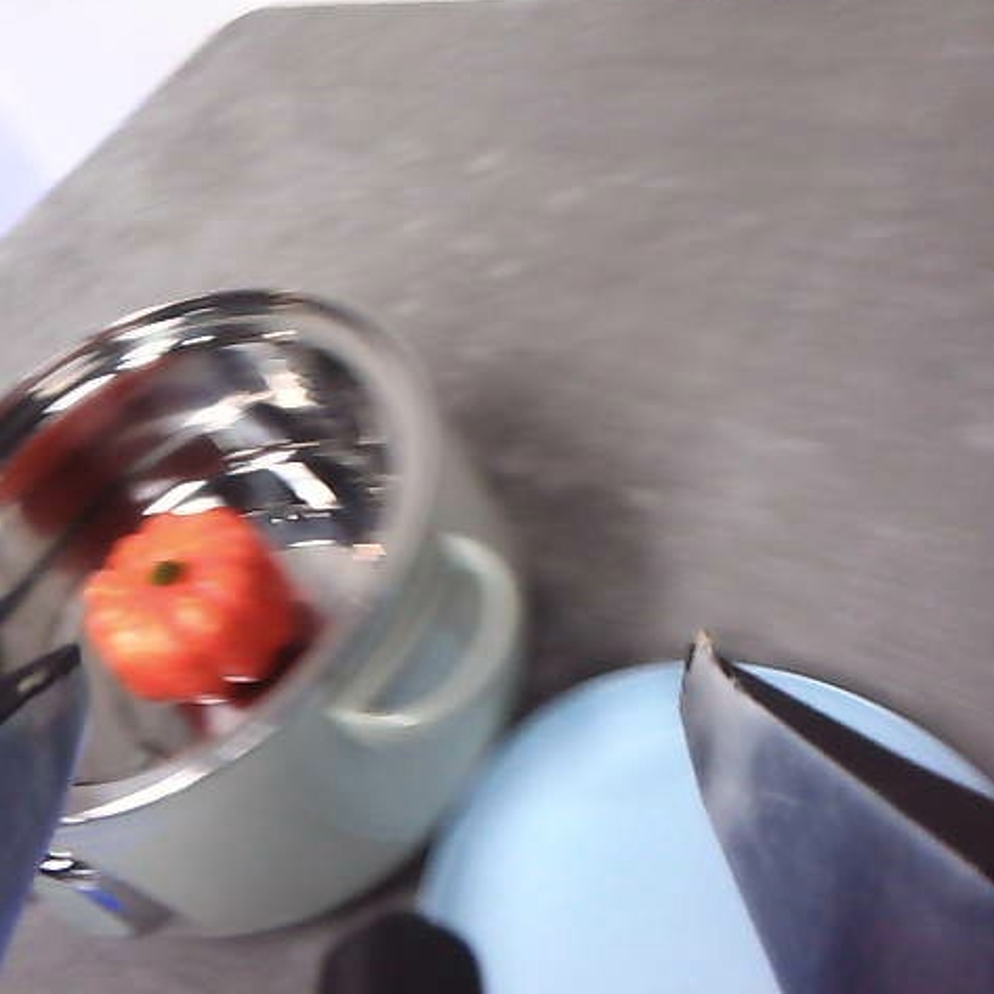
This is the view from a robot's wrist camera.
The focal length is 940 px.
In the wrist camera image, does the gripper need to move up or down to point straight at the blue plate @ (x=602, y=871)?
down
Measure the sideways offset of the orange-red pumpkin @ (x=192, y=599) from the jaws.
left 2.9 inches
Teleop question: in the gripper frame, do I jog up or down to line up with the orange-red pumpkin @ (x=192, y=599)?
down
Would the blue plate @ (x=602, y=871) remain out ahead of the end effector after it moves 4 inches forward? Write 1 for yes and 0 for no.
1
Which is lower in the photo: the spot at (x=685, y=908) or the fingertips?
the spot at (x=685, y=908)
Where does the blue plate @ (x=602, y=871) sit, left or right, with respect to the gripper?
right
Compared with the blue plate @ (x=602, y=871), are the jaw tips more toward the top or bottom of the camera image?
top
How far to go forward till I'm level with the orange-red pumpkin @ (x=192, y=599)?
7.9 inches
